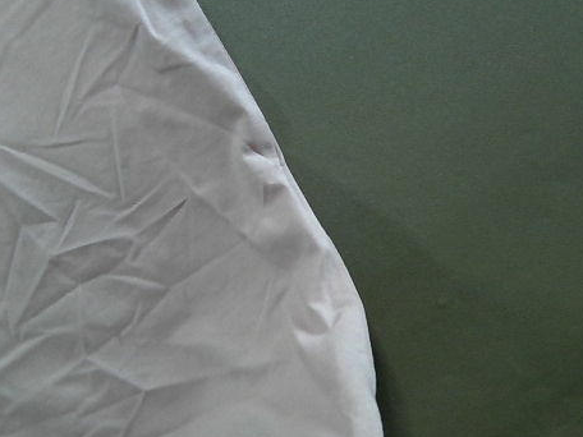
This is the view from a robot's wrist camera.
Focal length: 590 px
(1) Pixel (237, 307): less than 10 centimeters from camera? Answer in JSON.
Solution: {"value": false}
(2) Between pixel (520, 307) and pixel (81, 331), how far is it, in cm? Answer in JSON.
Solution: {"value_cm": 17.5}
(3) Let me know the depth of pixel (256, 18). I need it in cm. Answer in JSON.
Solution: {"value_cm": 24.5}
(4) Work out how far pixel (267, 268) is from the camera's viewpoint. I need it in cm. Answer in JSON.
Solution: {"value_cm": 23.6}
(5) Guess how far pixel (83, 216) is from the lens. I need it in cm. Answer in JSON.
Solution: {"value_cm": 24.8}
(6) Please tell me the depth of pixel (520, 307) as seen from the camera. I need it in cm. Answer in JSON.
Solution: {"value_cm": 22.3}
